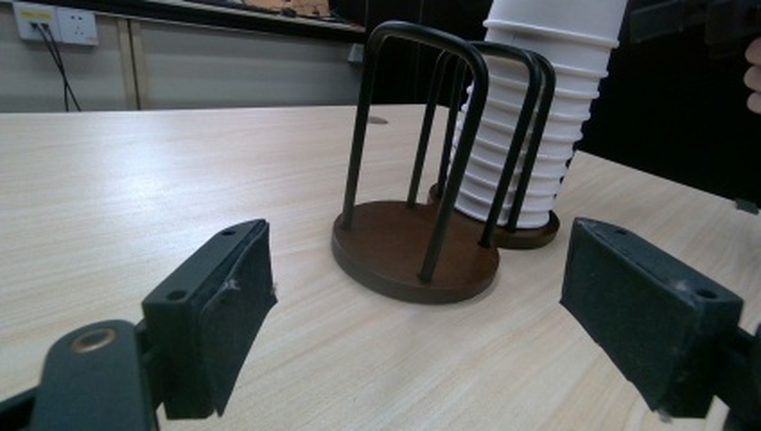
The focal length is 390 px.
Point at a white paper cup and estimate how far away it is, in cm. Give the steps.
Position in the image: (587, 17)
Edges: (489, 19), (621, 19)
Size in the image = 621 - 489 = 132 px
True size: about 7.9 cm
Depth = focal length * true size / size in the image = 390 * 7.9 / 132 = 23.3 cm
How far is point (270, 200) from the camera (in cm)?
29.3
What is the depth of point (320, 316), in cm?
19.0
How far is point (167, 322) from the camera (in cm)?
6.2
